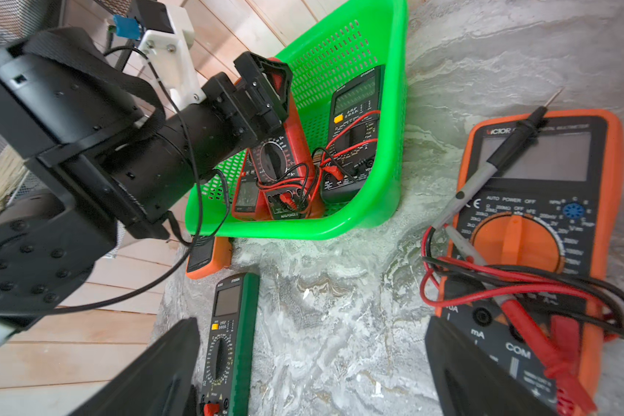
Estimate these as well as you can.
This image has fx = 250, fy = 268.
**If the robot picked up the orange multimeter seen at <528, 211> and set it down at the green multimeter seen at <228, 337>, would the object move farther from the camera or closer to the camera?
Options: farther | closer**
farther

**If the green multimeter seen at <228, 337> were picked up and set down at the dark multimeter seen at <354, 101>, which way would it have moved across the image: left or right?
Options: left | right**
right

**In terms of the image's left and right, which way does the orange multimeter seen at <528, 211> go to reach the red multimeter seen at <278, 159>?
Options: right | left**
left

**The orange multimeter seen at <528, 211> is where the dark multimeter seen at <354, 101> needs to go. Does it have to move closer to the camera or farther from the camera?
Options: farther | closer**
closer

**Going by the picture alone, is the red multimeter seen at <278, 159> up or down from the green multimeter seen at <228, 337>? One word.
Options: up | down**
up

